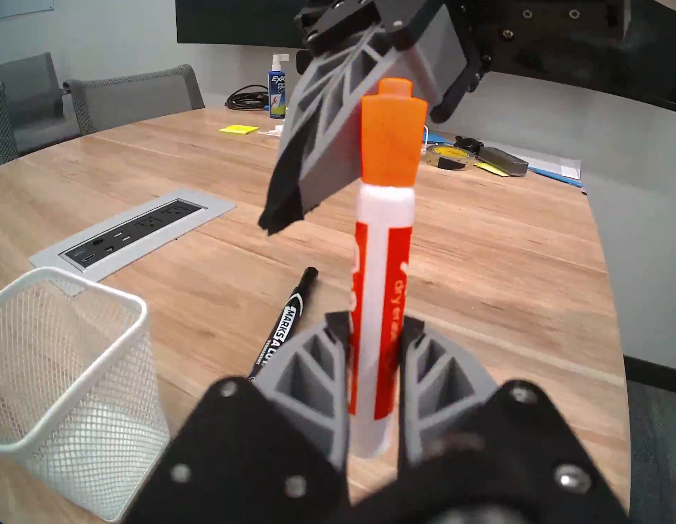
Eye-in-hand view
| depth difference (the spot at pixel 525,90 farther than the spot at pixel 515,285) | 47 cm. |
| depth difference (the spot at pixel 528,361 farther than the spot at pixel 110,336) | 9 cm. |
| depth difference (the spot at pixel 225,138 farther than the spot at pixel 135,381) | 65 cm. |
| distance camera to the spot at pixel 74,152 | 69 cm. |
